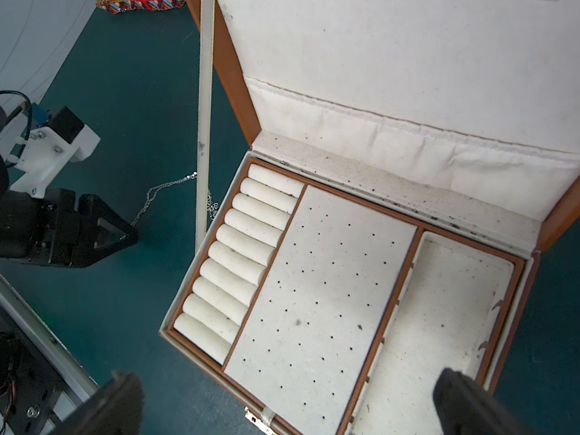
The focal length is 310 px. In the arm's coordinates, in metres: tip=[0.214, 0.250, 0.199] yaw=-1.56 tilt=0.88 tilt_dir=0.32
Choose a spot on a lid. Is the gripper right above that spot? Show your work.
Lid: pixel (471, 91)
Spot straight below the gripper: (352, 366)
Gap right in the picture ≈ 0.080 m
Gap up in the picture ≈ 0.130 m
Picture right, in the arm's axes = (cos(yaw), sin(yaw)) = (cos(-1.56), sin(-1.56)) = (0.011, -1.000)
Picture up, in the arm's axes = (-sin(yaw), cos(yaw)) = (1.000, 0.011)
Move = gap right · picture right + gap up · picture up = 0.080 · (0.011, -1.000) + 0.130 · (1.000, 0.011) = (0.131, -0.079) m
Target = tip + move = (0.214, 0.250) + (0.131, -0.079) = (0.345, 0.171) m
Distance to move = √(0.131² + (-0.079)²) = 0.153 m
Lined up (within 0.02 m)? 0.153 ≥ 0.02, so no
